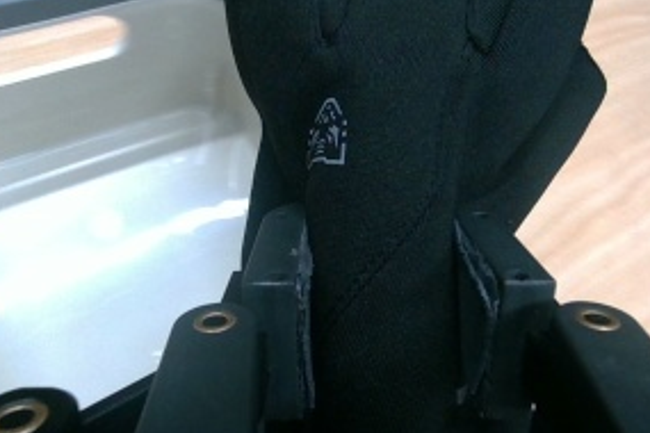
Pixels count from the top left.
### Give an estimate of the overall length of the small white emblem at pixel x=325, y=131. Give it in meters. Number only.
0.013

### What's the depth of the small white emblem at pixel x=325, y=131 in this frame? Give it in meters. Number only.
0.097

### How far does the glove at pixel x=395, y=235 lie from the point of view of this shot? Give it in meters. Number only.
0.094

